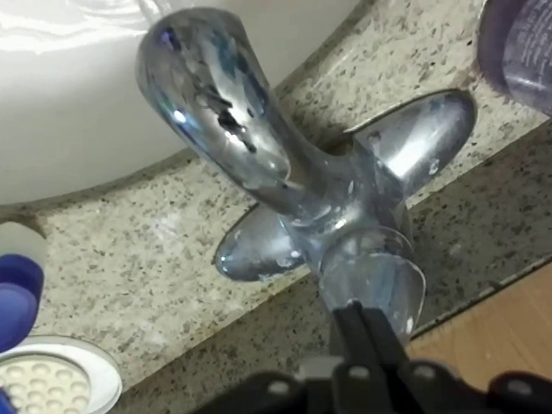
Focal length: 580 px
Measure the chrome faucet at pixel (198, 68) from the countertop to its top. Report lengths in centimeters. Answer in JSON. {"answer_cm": 7.7}
